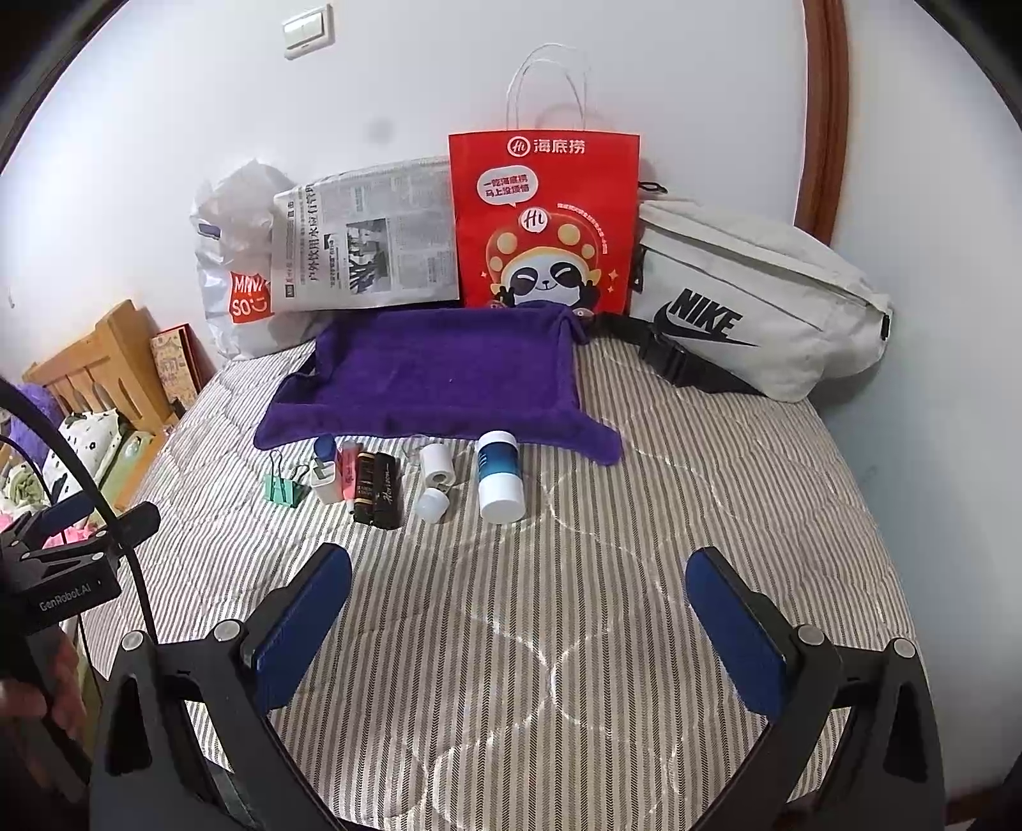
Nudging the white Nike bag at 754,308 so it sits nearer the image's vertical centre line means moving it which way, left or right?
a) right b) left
b
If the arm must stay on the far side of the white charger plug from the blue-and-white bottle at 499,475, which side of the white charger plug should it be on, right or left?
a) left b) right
a
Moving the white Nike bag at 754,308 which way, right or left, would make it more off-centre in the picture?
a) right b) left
a
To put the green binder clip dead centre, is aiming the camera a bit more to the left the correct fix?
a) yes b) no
a
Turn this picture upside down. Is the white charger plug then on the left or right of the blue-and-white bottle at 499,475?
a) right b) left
a
